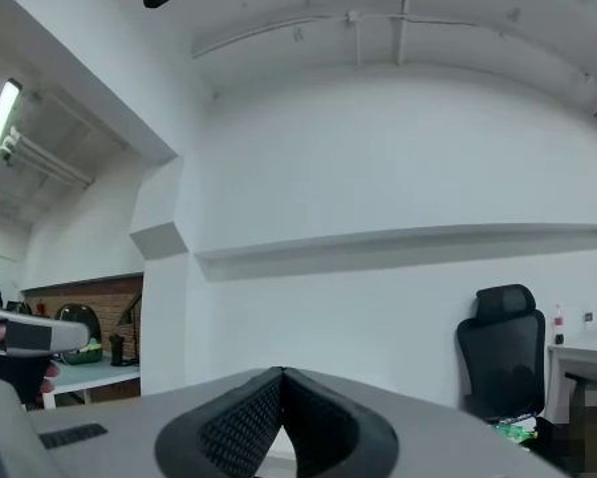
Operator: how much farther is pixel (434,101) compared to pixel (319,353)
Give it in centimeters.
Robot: 27.5
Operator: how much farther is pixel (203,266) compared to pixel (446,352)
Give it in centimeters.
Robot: 37.4
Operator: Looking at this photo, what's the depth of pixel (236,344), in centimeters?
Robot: 100.3
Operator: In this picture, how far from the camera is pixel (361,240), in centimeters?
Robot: 103.9
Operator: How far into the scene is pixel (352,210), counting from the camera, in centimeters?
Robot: 98.8
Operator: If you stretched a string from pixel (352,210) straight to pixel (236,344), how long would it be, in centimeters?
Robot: 96.1
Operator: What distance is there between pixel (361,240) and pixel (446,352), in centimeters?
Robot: 73.7
